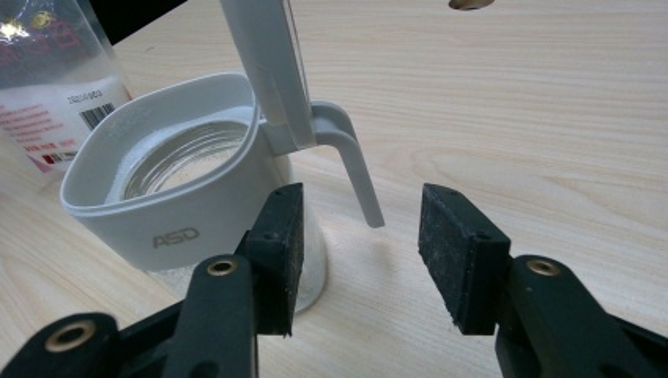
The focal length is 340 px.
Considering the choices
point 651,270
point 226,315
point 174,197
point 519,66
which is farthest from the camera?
point 519,66

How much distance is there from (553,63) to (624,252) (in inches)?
6.95

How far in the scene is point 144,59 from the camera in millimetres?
493

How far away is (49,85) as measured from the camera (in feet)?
0.824

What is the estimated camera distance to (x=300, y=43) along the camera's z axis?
40.9 centimetres

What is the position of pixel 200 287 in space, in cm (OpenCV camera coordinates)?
(-2.4, 1.8, 6.2)

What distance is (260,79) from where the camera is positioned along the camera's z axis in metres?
0.078

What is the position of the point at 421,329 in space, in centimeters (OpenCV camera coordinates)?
(4.2, 6.7, 16.1)

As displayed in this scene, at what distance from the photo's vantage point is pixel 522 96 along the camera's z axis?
0.257m

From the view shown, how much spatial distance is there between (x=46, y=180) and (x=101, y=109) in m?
0.121

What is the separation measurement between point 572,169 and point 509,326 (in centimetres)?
17.7

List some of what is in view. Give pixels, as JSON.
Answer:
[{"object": "container", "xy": [180, 181]}]

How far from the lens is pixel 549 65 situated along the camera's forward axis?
0.274 metres

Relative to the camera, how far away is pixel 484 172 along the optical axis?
0.216m

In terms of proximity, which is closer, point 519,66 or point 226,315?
point 226,315

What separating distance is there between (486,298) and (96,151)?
0.505 feet

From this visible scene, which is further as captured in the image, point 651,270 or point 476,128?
point 476,128

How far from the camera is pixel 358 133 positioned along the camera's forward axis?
0.890ft
